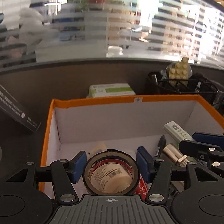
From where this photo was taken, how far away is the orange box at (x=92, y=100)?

23.8 cm.

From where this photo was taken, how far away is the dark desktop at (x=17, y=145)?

27.2 cm.

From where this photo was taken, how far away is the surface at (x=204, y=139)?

16.8 cm.

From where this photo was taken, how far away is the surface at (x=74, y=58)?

30.9 cm.

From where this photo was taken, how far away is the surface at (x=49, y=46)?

27.6 cm.

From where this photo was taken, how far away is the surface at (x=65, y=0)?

22.8 cm.

